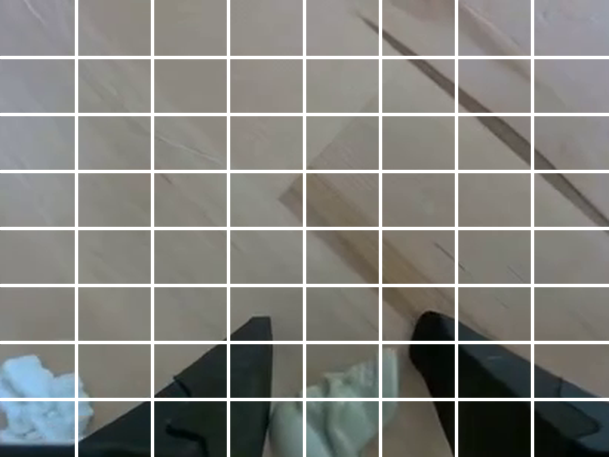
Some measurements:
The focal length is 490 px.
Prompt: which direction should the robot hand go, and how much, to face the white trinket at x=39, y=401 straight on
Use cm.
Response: left 7.2 centimeters and down 1.1 centimeters

